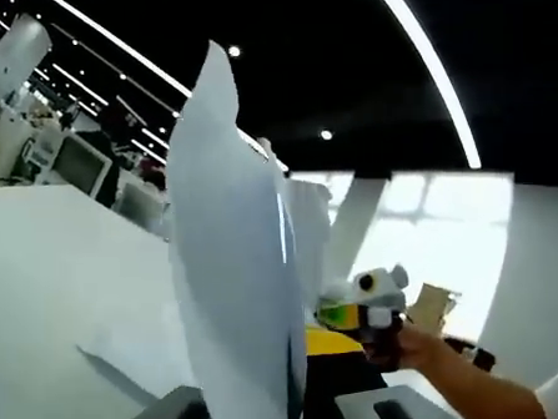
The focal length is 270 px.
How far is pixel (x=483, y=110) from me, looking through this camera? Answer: About 1.907m from the camera.
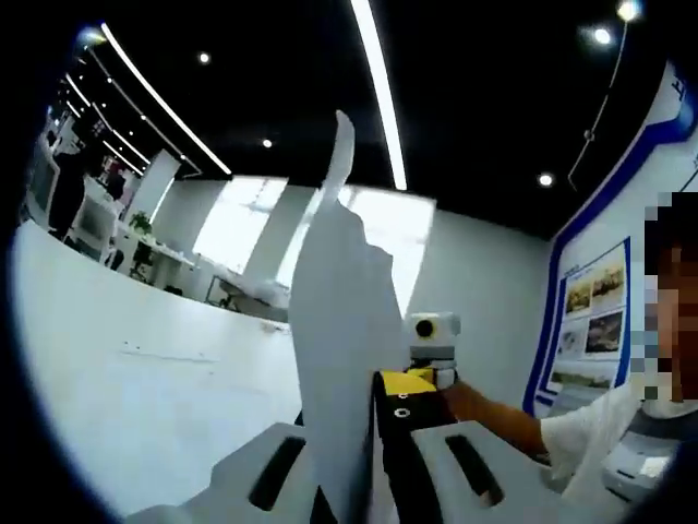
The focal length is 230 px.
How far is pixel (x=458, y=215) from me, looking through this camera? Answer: About 2.682m from the camera.
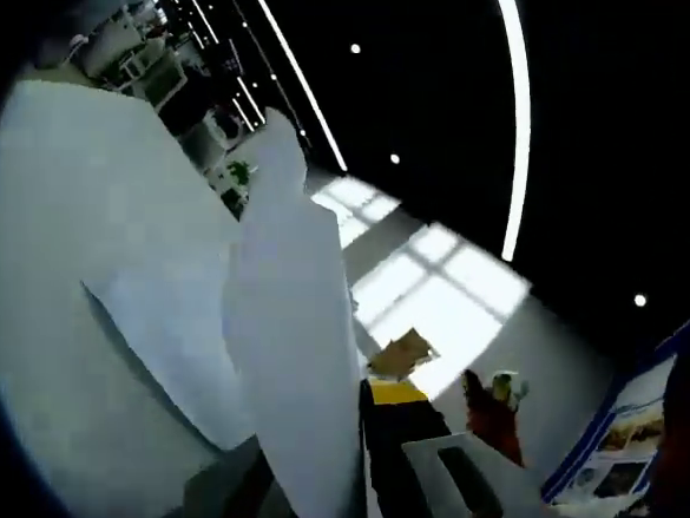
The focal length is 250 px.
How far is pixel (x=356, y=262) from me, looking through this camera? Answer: About 3.373m from the camera.
